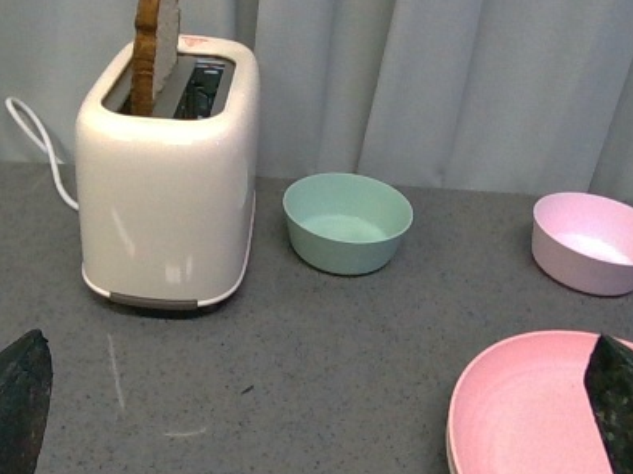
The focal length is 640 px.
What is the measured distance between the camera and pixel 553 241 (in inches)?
23.29

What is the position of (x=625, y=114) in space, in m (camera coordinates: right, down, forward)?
(0.334, -0.133, 0.727)

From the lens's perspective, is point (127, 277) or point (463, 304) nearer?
point (127, 277)

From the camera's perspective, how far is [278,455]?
409 mm

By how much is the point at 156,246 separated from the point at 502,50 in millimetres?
406

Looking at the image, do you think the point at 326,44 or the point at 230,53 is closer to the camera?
the point at 230,53

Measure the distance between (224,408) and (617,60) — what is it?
520 millimetres

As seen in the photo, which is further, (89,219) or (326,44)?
(326,44)

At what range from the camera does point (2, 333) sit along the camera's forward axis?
470 mm

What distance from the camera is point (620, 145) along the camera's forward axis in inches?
29.33

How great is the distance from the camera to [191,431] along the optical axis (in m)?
0.416

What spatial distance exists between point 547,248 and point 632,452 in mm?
537

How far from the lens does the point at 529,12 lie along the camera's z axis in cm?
63.6

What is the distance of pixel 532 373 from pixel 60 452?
328mm

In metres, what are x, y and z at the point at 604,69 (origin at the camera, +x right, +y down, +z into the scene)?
(0.287, -0.167, 0.668)

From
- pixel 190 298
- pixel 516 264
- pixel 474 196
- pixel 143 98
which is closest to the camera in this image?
pixel 143 98

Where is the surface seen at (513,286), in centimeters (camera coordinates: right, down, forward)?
(17.6, 4.5, 59.8)

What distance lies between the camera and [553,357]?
480 millimetres

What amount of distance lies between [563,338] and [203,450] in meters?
0.268

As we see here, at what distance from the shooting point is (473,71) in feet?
2.195

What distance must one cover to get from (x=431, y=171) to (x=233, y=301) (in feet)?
0.995

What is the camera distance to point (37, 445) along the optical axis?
91mm

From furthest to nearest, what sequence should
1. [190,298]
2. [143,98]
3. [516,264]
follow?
[516,264] > [190,298] > [143,98]
